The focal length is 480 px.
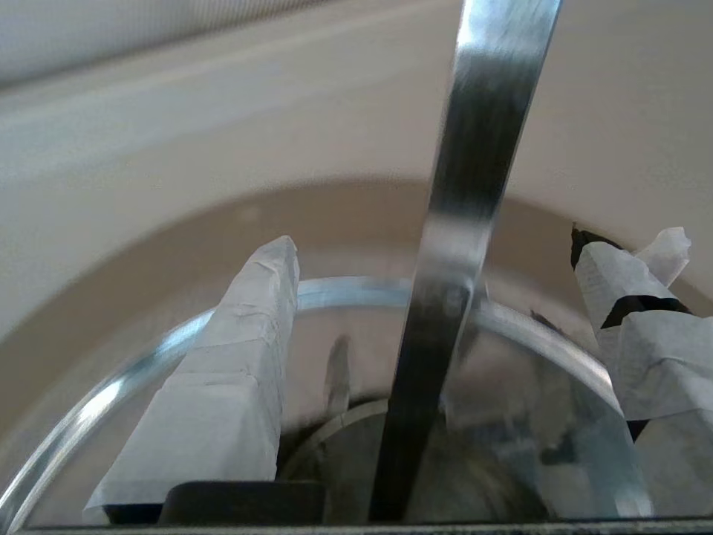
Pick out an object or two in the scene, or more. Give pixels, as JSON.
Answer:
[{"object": "straight flat utensil handle", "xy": [458, 246]}]

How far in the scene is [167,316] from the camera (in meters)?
0.17

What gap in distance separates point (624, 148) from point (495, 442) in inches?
4.61

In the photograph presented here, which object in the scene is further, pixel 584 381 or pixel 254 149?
pixel 254 149

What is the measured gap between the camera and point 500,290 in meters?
0.16

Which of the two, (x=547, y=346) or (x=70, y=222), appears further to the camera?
(x=70, y=222)

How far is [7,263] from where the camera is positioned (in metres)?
0.20

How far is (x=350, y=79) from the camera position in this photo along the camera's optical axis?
0.646ft

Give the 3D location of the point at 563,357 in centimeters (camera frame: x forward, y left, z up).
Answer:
(14.8, -6.7, -2.9)

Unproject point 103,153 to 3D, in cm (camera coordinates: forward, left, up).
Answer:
(20.3, 10.2, 4.6)

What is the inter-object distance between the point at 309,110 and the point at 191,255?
0.07 metres

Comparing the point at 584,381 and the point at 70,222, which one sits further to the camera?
the point at 70,222

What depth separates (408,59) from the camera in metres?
0.19

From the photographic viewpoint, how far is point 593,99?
179 millimetres

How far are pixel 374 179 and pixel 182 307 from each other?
0.08 m

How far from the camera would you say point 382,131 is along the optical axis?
7.43 inches

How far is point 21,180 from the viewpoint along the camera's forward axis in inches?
8.16

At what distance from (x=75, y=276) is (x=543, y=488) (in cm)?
17.9
